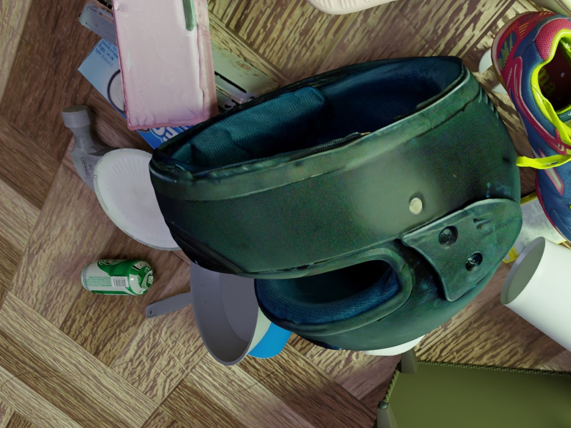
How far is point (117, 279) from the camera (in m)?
0.801
